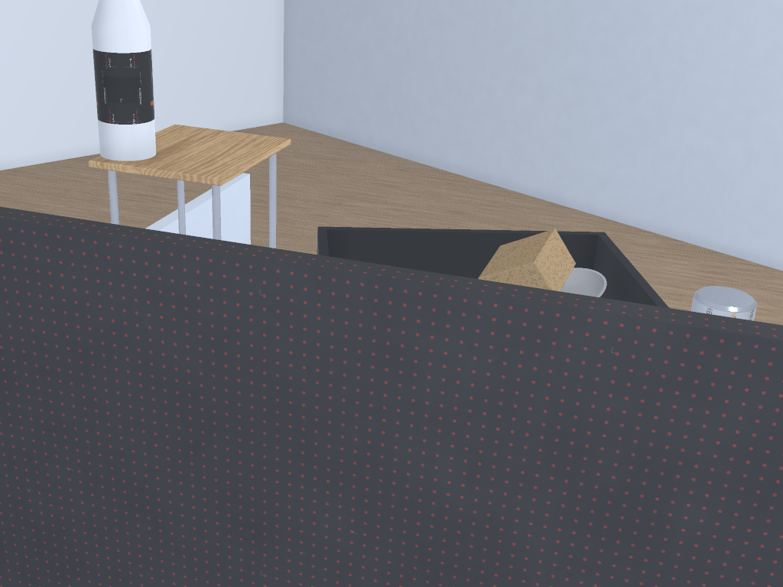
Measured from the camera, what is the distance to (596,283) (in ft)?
4.09

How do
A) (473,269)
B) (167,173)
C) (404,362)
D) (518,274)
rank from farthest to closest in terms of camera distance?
(473,269), (518,274), (167,173), (404,362)

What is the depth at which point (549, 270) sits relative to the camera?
1.15 meters

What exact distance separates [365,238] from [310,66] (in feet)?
12.85

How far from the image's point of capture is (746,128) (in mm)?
3513

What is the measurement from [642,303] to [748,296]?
0.443ft

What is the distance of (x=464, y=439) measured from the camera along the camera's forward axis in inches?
21.66

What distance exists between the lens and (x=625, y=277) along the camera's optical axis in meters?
1.23

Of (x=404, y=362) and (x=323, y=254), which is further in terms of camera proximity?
(x=323, y=254)

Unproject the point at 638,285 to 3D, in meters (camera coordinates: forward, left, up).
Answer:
(1.179, -0.301, 0.010)

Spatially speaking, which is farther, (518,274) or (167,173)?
(518,274)

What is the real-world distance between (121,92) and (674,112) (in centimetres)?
304.2

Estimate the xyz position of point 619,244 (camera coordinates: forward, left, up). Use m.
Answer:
(3.736, -0.881, 0.190)

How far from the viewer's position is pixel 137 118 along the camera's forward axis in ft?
3.39

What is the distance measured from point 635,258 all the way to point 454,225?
713mm

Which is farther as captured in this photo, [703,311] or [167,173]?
[703,311]

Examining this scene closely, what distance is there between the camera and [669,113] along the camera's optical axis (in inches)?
145.99

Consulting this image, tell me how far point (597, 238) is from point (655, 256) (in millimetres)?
2394

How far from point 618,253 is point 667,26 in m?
2.64

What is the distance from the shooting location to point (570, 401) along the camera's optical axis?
20.59 inches

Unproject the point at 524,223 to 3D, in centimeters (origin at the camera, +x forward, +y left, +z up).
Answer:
(391.0, -53.9, 28.3)

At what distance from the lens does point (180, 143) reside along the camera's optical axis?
1.12 metres

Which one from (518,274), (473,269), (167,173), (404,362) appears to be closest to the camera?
(404,362)
